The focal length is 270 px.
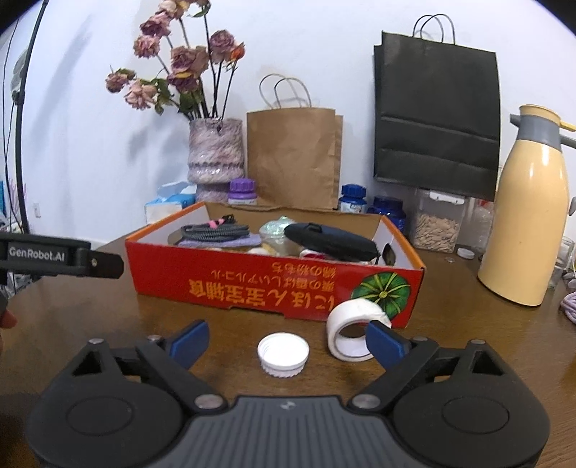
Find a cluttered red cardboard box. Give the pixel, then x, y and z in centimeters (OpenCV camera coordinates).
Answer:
[274,284], at (-1.4, 2.5, 25.8)

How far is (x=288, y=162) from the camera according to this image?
0.534 meters

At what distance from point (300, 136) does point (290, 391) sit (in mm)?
482

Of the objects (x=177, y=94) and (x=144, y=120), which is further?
(x=144, y=120)

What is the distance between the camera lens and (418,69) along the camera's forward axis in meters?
0.373

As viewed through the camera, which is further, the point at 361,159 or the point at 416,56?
the point at 361,159

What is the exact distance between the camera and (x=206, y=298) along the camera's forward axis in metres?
0.279

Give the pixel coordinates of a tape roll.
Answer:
(355, 329)

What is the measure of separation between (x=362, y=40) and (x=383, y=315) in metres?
0.611

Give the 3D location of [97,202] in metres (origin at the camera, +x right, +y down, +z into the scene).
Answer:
(-0.729, -0.219, 0.813)

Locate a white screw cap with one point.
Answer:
(283, 354)

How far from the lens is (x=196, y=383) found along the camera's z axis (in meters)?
0.062

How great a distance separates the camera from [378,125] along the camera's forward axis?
433 millimetres

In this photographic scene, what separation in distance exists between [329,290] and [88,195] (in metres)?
1.044

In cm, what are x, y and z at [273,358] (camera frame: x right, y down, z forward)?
(-1.2, 7.7, 19.7)

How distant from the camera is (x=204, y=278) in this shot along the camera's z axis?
0.267 m

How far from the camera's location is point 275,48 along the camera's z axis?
1.646ft

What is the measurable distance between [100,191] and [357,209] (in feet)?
2.939

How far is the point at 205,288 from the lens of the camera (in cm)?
27.3

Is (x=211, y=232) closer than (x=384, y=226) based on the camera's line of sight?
Yes
